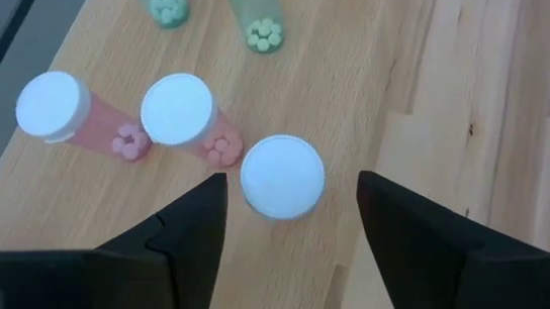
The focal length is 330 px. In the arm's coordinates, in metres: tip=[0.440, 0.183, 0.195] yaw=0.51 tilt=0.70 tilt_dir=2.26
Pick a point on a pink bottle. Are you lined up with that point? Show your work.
Pink bottle: at (64, 115)
Spot straight below the gripper: (292, 187)
Offset right in the picture: about -0.082 m
Offset up in the picture: about 0.026 m
Picture right, in the arm's axes = (cos(yaw), sin(yaw)) = (cos(0.51), sin(0.51)) = (0.873, 0.488)
Picture up, in the arm's axes = (-sin(yaw), cos(yaw)) = (-0.488, 0.873)
Move = offset right * picture right + offset up * picture up = -0.082 * (0.873, 0.488) + 0.026 * (-0.488, 0.873) = (-0.084, -0.017) m
New position = tip + move = (0.440, 0.183) + (-0.084, -0.017) = (0.356, 0.166) m
Distance to move = sqrt((-0.084)^2 + (-0.017)^2) = 0.086 m
Lined up (within 0.02 m)? 0.086 >= 0.02, so no
